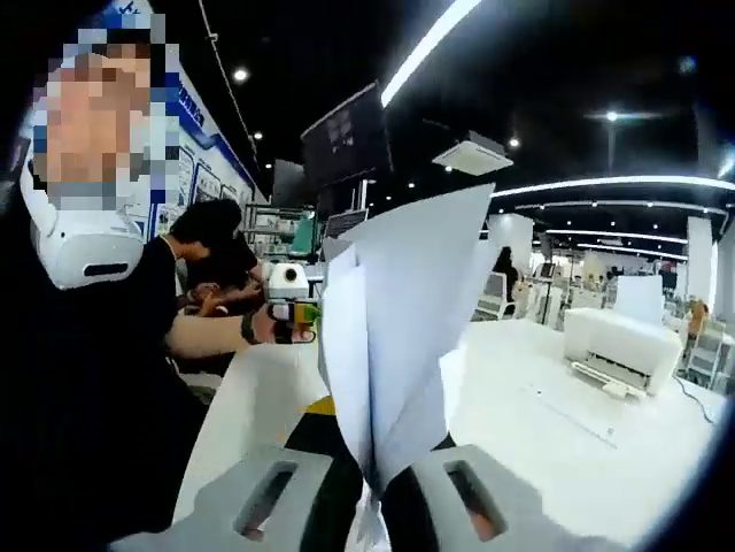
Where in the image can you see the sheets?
[396, 334]

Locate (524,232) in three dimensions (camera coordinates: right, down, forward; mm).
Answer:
(3964, -1181, 5155)

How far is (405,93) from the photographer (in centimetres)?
214.2

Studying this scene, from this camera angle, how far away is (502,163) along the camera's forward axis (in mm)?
2787

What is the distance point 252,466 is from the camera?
0.147 ft

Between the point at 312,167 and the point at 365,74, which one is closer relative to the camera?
the point at 312,167

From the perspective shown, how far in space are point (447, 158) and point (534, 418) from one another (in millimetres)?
3566

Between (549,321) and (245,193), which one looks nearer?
(549,321)

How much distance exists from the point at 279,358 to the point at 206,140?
2926 millimetres

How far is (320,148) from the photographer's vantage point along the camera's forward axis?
0.967 metres

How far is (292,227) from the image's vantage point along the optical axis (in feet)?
15.290

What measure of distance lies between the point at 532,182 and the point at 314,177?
14.626 ft

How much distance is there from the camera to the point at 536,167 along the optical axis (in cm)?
302.6

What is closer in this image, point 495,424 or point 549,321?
point 495,424

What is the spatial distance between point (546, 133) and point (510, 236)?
135.82 inches

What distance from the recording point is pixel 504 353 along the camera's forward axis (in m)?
0.590

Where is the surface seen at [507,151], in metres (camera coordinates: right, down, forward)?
(2.040, -1.886, 2.767)

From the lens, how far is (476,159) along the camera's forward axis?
2.899 metres
